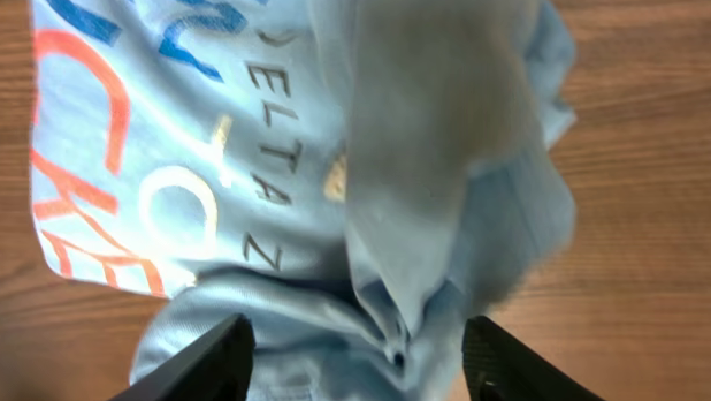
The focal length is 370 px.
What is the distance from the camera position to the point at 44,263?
246 millimetres

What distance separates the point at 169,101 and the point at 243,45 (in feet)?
0.145

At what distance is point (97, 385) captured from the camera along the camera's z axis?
306 millimetres

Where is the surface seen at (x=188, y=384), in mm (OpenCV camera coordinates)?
(-28, 31, 62)

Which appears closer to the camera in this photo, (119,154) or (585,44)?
(585,44)

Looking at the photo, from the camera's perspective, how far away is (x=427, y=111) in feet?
0.421

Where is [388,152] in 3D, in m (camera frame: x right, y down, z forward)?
(0.011, -0.017, 0.129)

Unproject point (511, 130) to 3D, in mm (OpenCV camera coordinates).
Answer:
(55, -25, 131)

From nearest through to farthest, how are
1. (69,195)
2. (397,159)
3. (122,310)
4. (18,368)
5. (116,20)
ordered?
(397,159) → (116,20) → (69,195) → (122,310) → (18,368)

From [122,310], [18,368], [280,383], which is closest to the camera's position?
[280,383]

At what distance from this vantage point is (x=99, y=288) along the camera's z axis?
0.814 feet

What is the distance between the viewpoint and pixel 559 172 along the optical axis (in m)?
0.157

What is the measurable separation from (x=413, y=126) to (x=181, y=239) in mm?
136

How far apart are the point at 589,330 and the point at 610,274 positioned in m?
0.036

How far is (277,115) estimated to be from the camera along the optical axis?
6.17 inches

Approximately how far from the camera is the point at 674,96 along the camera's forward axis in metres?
0.136

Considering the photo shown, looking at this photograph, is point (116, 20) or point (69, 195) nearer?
point (116, 20)

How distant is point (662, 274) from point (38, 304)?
386 millimetres

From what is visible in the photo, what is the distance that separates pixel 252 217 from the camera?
0.178m

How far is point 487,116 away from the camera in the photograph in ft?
0.422

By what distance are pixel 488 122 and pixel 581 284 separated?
0.347 ft

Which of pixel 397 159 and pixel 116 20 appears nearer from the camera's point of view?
pixel 397 159

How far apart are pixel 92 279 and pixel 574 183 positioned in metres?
0.271
